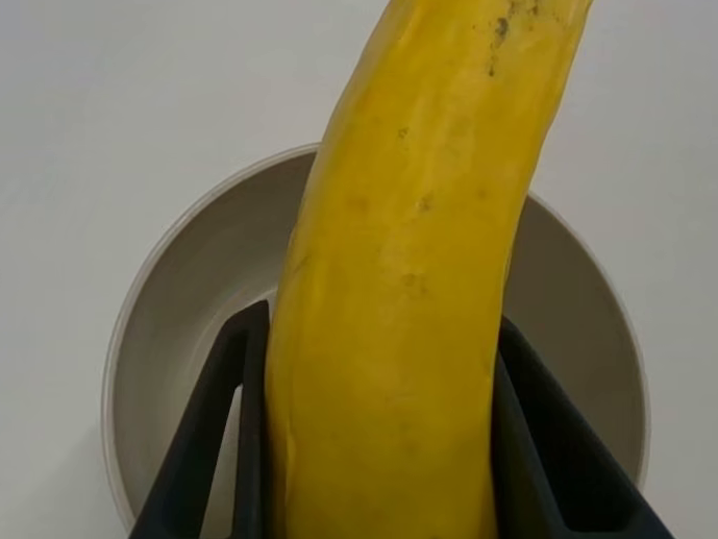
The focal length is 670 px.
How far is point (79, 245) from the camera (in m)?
0.197
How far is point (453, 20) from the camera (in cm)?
8.3
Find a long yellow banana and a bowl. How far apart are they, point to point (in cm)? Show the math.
Long yellow banana: at (388, 313), depth ≈ 8.1 cm
Bowl: at (216, 258), depth ≈ 17.3 cm
Offset across the image ≈ 3.7 cm
Depth offset = 17.3 - 8.1 = 9.2 cm
Distance = √(offset across the image² + depth offset²) = √(3.7² + 9.2²) = 9.9 cm
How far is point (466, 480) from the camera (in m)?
0.084
